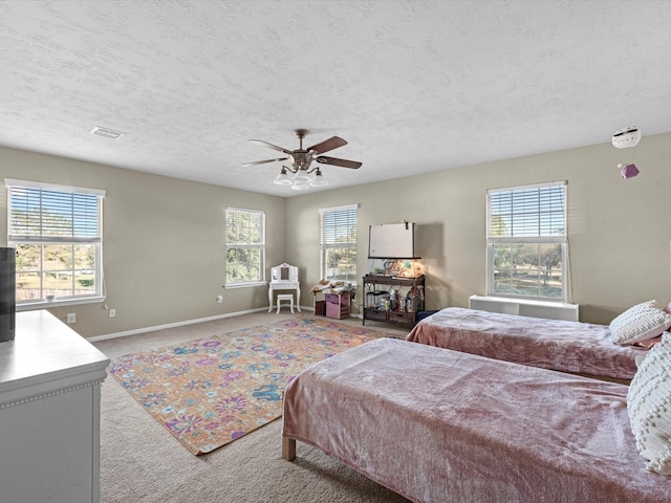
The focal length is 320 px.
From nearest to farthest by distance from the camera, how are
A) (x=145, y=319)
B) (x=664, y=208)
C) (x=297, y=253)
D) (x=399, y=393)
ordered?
(x=399, y=393)
(x=664, y=208)
(x=145, y=319)
(x=297, y=253)

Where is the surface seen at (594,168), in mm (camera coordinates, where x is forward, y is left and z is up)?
(3973, -3184, 1023)

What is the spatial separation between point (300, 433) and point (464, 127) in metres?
3.22

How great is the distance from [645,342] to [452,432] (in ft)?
7.34

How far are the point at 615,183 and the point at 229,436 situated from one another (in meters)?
4.86

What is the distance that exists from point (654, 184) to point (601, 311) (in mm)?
1555

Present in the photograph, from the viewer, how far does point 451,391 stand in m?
1.79

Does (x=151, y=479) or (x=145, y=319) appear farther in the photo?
(x=145, y=319)

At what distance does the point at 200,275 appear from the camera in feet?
19.6

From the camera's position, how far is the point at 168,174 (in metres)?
5.36

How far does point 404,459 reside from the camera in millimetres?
1555

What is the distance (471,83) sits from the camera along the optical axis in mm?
2520

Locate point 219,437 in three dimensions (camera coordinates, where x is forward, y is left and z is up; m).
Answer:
(2.34, 0.84, -1.34)

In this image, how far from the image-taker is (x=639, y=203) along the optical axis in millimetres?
3711

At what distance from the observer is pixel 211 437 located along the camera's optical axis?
233cm

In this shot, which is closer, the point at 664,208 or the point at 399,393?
the point at 399,393

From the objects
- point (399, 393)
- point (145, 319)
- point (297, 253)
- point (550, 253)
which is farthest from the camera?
point (297, 253)

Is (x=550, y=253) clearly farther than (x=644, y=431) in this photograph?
Yes

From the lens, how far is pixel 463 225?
5012 mm

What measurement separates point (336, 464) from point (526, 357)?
6.34 ft

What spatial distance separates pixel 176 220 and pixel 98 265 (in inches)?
53.2

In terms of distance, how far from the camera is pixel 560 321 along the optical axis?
351 cm

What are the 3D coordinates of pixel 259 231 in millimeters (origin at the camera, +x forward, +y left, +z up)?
(7066, 1659, 446)
